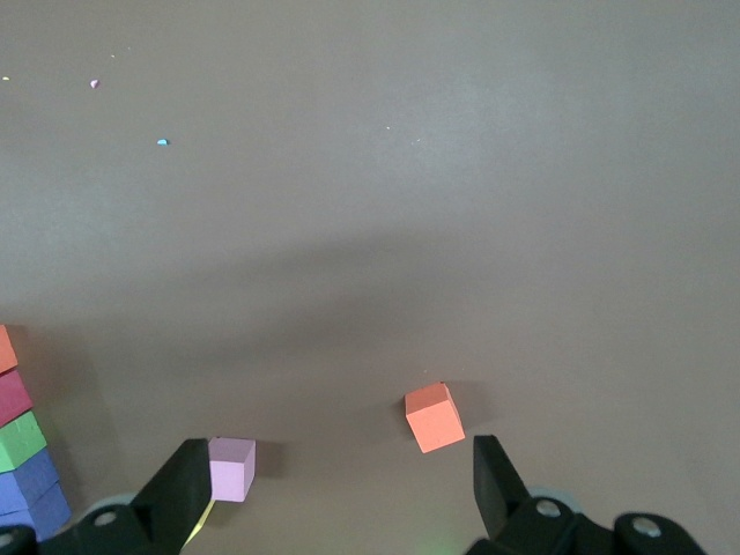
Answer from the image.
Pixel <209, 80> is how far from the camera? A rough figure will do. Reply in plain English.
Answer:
The camera's distance to pixel <209, 80> comes out to 22 inches.
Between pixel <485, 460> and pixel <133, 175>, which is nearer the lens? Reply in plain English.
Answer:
Pixel <133, 175> and pixel <485, 460> differ in depth, and the closer of them is pixel <485, 460>.
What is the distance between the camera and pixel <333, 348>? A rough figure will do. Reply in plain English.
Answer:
The distance from the camera to pixel <333, 348> is 24 inches.
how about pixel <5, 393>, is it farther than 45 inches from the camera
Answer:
No
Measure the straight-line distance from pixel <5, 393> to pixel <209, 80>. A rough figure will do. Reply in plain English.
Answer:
Straight-line distance, pixel <5, 393> to pixel <209, 80>: 20 inches.
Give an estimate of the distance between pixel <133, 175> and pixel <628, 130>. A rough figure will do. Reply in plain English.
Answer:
In the real scene, pixel <133, 175> and pixel <628, 130> are separated by 25 inches, point to point.
